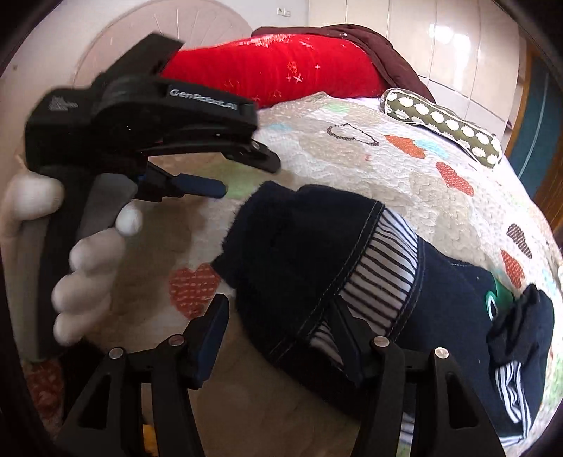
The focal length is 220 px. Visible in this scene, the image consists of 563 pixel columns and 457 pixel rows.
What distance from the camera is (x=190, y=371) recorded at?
62mm

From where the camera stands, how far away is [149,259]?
0.16 m

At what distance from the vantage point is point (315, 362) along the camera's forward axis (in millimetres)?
104

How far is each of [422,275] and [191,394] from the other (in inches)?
6.27

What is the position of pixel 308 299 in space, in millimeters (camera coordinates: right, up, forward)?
(16, -31, 110)

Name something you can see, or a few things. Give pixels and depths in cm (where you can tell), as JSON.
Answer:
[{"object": "quilted bedspread", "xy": [405, 169], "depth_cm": 27.0}, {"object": "brown cloth", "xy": [380, 46]}, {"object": "red bolster", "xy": [282, 74], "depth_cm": 38.8}, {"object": "green dotted pillow", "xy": [443, 123], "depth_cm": 39.5}, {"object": "dark navy pants", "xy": [317, 257], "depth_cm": 11.5}]

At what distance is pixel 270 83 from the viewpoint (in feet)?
1.29

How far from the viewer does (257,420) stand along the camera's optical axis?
9.1cm

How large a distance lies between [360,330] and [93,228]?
13.2 centimetres

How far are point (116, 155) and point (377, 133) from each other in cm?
44.6

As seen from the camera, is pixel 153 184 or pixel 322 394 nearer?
pixel 322 394

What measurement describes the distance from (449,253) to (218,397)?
0.758ft

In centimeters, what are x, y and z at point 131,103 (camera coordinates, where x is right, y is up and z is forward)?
(-5.7, 5.4, 5.6)

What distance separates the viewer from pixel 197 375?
0.06 meters

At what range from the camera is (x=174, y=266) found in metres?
0.15

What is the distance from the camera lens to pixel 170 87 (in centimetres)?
6.7

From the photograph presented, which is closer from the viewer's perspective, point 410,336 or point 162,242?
point 410,336

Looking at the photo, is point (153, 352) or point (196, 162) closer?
point (153, 352)
